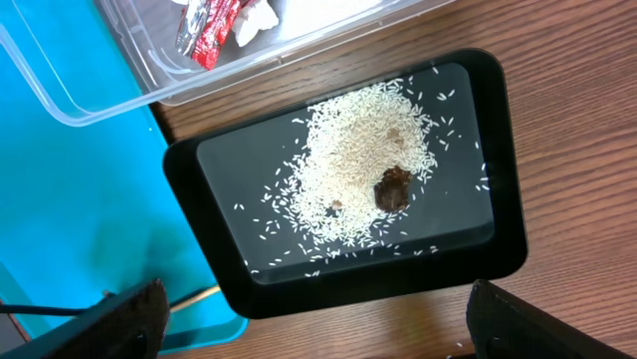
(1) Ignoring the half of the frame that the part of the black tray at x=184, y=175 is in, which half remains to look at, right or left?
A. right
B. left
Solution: A.
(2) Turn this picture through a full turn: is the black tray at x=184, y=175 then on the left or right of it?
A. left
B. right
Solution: A.
